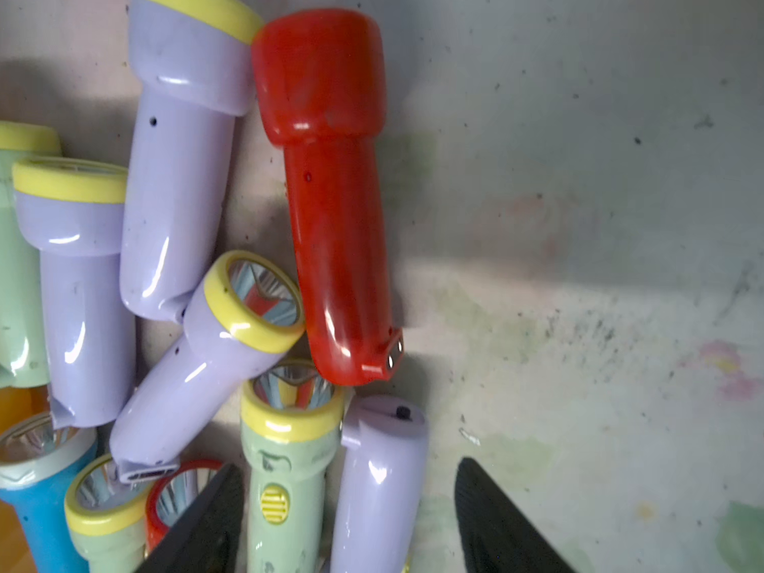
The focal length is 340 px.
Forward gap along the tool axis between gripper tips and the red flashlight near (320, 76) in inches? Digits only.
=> 2.4
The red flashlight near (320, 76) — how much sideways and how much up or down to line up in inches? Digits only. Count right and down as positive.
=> [-0.3, -3.7]
